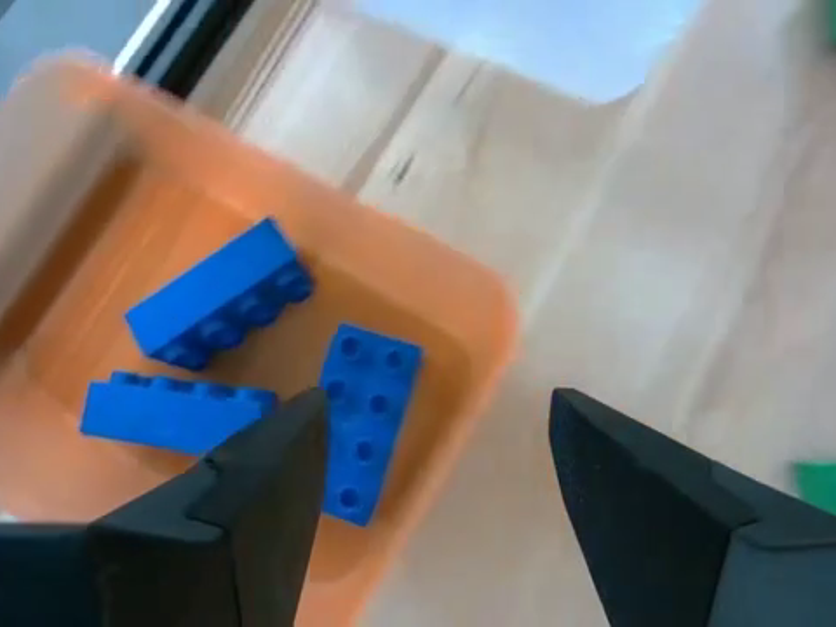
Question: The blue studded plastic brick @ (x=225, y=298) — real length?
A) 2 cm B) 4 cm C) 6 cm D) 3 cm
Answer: C

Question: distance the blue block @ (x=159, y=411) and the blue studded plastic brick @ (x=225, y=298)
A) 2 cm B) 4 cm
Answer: B

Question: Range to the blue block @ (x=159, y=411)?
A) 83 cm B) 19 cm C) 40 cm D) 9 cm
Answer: B

